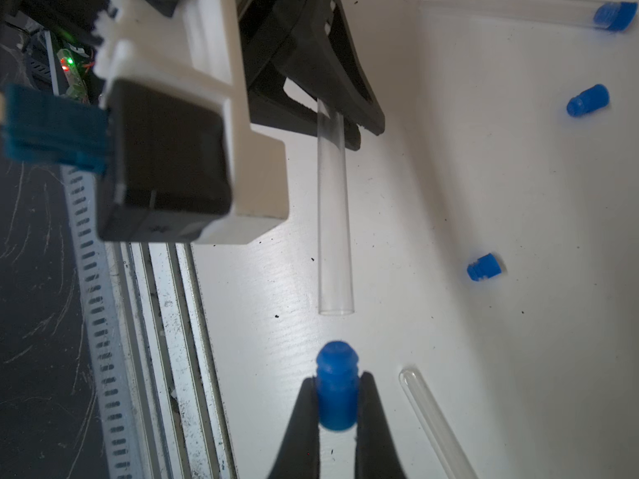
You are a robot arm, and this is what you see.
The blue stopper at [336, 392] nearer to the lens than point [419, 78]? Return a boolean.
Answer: true
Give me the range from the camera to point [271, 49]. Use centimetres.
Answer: 11.1 cm
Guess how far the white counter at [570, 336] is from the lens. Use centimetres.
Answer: 20.4 cm
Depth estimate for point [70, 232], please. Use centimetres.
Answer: 30.9 cm
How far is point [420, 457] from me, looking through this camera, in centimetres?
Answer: 22.3 cm
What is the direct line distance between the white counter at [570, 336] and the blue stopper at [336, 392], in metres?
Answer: 0.221 m
